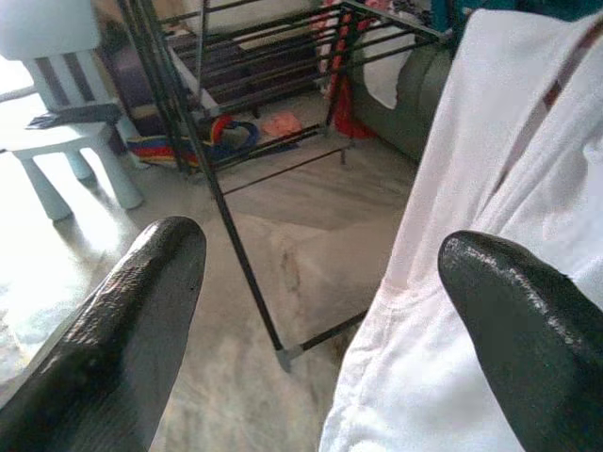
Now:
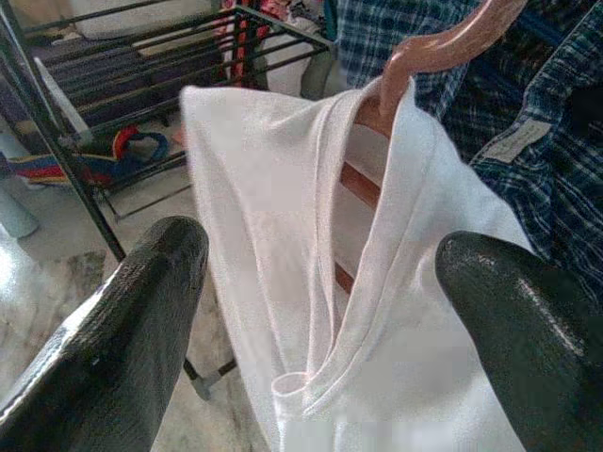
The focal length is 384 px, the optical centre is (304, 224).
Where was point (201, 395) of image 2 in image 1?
[282, 366]
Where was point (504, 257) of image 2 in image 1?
on the gripper
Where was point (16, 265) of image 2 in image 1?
[124, 232]
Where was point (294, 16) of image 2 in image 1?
[397, 10]
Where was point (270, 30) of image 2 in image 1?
[375, 23]
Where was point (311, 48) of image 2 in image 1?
[413, 41]
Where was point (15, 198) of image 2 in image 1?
[127, 174]
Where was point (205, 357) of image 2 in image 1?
[287, 332]
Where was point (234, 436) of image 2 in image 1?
[311, 408]
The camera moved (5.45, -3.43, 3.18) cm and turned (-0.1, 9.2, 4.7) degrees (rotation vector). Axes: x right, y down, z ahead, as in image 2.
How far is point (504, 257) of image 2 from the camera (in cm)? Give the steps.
Same point in image 1: it moves with the camera, so can't triangulate
Estimated depth ~ 7.8 cm
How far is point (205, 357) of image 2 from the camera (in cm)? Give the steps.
Same point in image 1: (287, 332)
Lens distortion: small
Without the rotation = (287, 332) rotated by (0.1, -9.2, -4.7) degrees = (233, 337)
Disparity in x = 233 - 205 = 28 px
Pixels from centre = 233 - 304 = -71 px
Depth = (focal length * move right - pixels from centre * move ahead) / disparity = (384 * 5.45 - (-71) * 3.18) / 28 = (2092.8 - (-225.78)) / 28 = 2318.58 / 28 = 82.8 cm
